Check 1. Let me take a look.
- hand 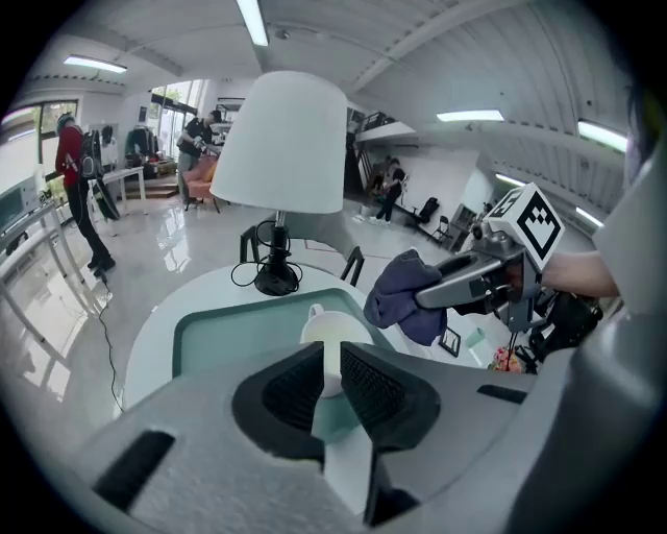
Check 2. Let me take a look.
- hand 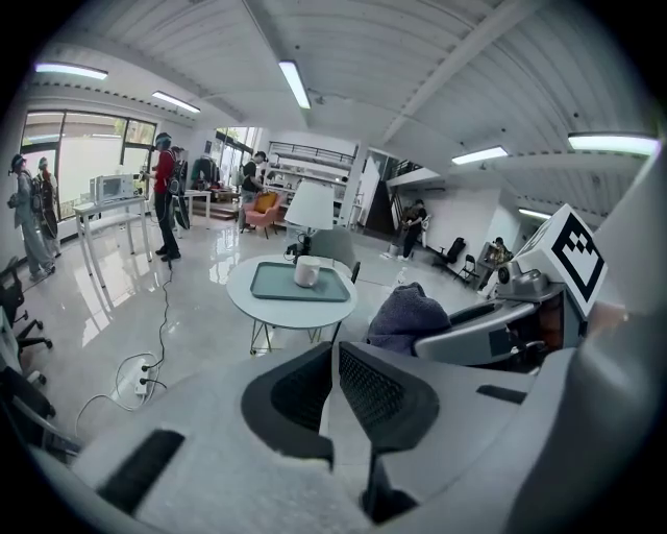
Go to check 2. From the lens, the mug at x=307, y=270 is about 517mm away.
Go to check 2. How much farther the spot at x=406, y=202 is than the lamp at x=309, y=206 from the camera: 5106mm.
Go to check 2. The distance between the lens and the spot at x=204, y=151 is 3366mm.
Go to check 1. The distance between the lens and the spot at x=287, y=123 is 136mm.
